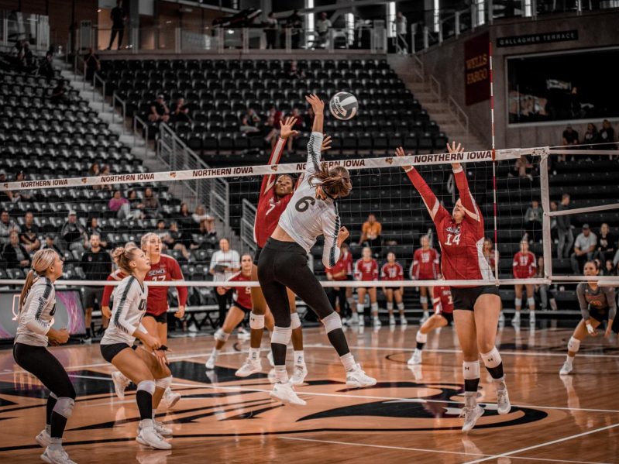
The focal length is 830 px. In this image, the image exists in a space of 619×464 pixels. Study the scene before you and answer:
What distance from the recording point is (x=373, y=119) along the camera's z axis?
27091 millimetres

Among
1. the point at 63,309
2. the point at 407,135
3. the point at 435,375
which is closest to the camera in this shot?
the point at 435,375

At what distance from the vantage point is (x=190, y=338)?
16.7m

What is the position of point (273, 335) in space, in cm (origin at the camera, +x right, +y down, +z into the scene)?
(-32, 90, 726)

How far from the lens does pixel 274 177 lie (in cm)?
924

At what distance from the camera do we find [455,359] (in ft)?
41.7

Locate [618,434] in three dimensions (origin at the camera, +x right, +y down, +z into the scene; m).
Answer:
(2.55, 1.67, 6.85)

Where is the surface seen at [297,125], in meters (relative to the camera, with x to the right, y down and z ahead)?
(-0.37, -3.17, 24.78)

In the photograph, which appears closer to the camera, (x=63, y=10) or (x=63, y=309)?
(x=63, y=309)

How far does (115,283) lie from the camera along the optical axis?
9456 mm

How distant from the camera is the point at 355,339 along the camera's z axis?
1621 centimetres

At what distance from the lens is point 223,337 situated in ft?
38.6

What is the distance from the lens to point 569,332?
16.8 meters

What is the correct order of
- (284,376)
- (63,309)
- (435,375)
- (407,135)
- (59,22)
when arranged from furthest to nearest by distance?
(59,22)
(407,135)
(63,309)
(435,375)
(284,376)

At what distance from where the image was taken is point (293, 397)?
7.17m

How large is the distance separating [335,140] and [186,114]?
4.62 metres

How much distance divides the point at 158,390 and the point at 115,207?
12.2m

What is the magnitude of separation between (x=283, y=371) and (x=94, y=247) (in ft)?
30.1

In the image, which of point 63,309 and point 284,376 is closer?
point 284,376

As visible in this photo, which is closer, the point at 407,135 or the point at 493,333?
the point at 493,333

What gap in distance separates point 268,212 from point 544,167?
9.74ft

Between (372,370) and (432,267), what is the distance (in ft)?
25.3

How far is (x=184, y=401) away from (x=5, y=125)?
15467 millimetres
